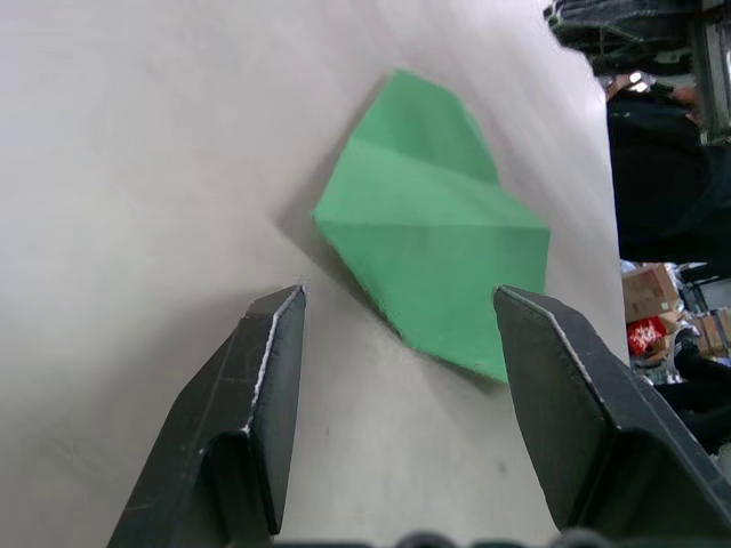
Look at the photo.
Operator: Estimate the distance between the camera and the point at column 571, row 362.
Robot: 6.6 centimetres
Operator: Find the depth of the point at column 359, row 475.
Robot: 10.9 centimetres
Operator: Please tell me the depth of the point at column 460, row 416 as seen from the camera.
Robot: 14.1 centimetres
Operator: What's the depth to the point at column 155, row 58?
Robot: 11.5 centimetres
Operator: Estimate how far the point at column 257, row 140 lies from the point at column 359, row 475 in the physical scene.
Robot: 9.3 centimetres
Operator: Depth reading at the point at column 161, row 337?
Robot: 9.1 centimetres
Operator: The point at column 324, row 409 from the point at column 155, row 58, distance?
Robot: 9.9 centimetres
